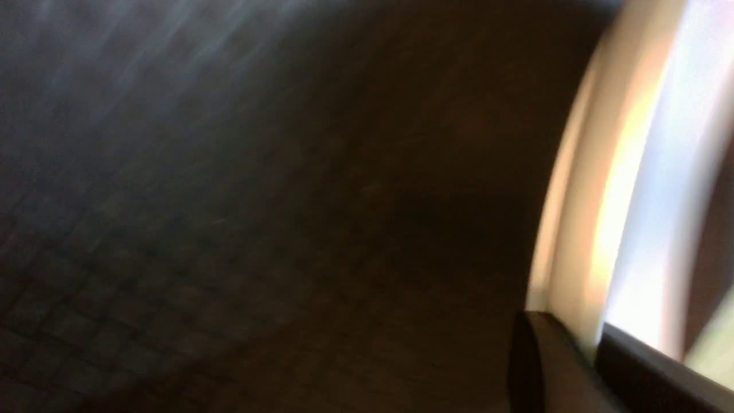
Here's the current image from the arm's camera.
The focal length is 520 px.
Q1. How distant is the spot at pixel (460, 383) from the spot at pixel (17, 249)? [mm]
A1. 136 mm

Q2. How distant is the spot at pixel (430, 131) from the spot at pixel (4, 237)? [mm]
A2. 102 mm

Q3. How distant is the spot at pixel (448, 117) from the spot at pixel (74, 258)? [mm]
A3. 100 mm

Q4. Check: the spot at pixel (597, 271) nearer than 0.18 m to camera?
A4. yes

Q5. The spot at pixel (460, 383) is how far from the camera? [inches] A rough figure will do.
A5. 7 in

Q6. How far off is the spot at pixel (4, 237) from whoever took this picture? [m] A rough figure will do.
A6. 0.09 m

